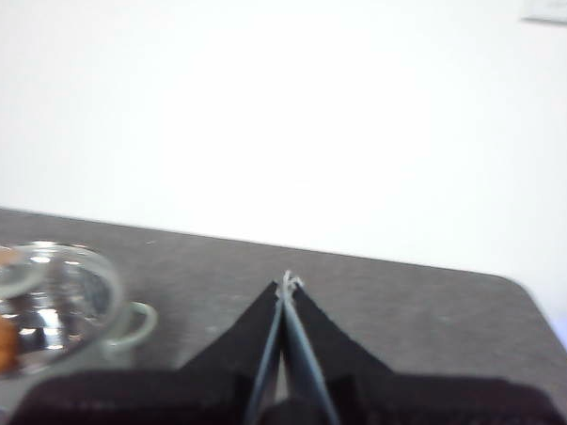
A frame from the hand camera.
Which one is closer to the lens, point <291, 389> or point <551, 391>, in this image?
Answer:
Point <291, 389>
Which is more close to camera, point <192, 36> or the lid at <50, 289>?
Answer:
The lid at <50, 289>
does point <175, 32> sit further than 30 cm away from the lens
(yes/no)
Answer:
Yes
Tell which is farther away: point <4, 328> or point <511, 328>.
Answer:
Point <511, 328>
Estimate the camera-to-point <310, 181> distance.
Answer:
Approximately 80.7 cm
